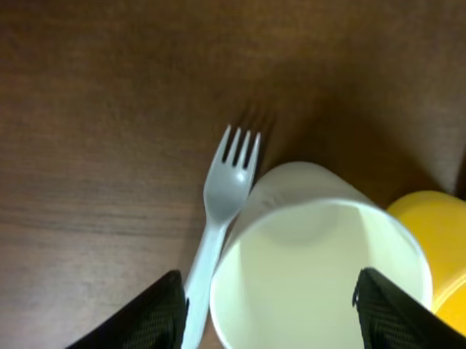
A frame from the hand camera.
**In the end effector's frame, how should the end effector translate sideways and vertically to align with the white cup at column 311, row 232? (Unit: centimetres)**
It's 2.2cm right and 4.2cm down in the gripper's frame.

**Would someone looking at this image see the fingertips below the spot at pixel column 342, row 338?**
No.

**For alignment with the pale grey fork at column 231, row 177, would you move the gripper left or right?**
I'm going with left.

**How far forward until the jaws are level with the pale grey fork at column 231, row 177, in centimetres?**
Roughly 8.9cm.

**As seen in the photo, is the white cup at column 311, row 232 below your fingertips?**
No.

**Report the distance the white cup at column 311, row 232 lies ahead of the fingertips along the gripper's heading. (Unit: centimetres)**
8.3cm ahead.

